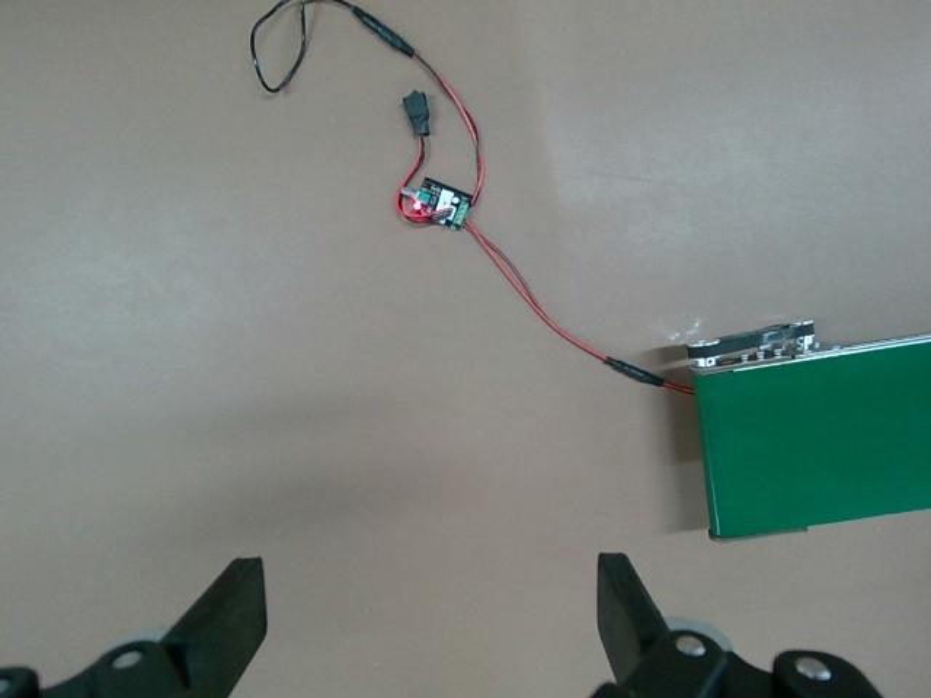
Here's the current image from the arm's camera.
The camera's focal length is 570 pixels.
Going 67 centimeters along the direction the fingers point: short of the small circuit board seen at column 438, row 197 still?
No
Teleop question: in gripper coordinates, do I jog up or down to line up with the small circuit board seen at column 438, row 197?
Up
